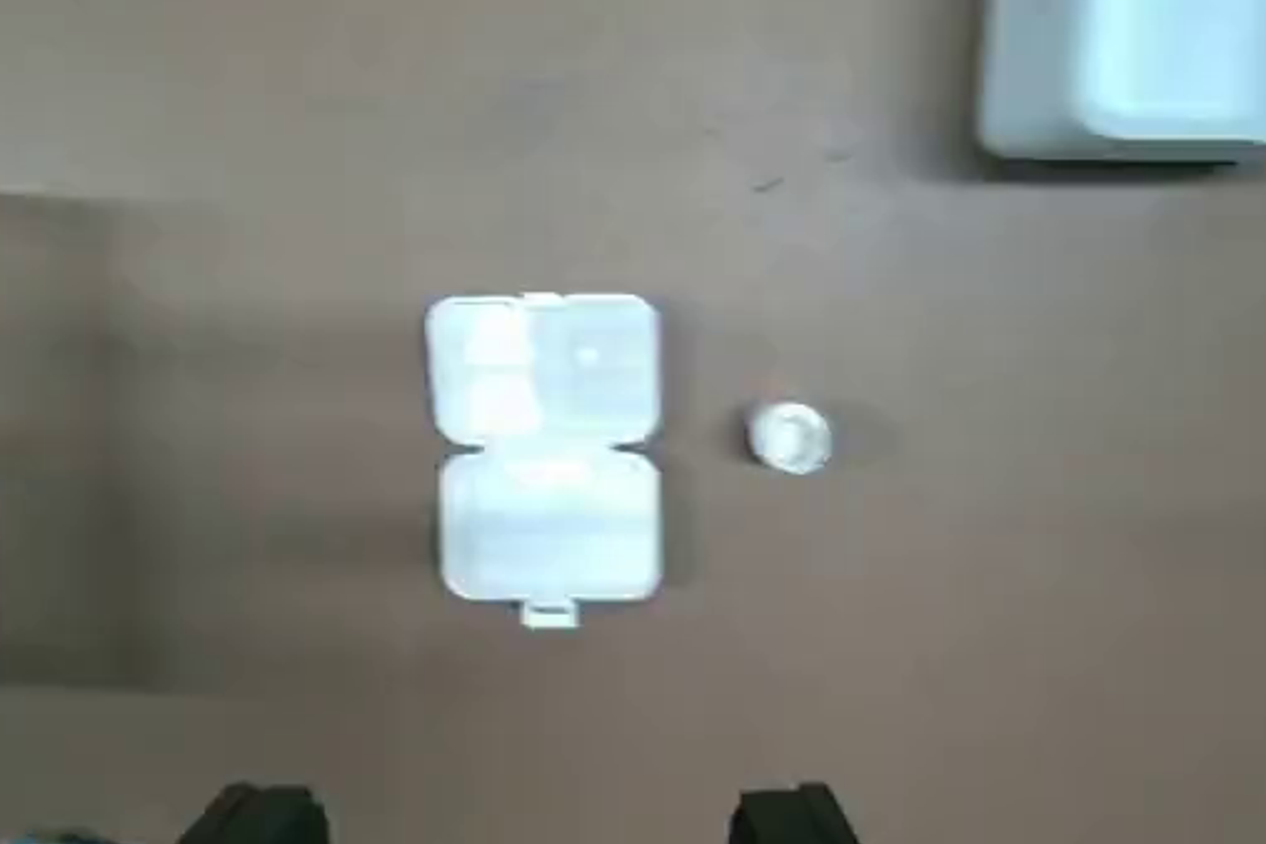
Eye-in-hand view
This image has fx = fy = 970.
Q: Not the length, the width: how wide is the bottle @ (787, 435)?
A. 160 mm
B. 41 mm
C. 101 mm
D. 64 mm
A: B
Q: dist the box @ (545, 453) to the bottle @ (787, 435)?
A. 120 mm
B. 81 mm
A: A
